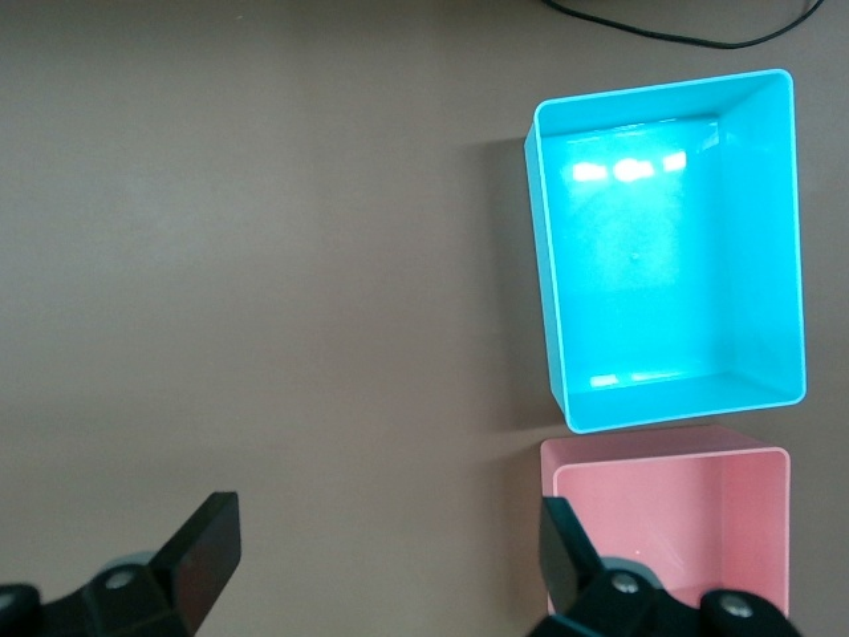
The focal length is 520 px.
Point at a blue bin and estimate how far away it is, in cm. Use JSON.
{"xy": [665, 198], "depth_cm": 58.3}
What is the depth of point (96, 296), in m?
0.588
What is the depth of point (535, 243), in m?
0.585
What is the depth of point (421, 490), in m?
0.618
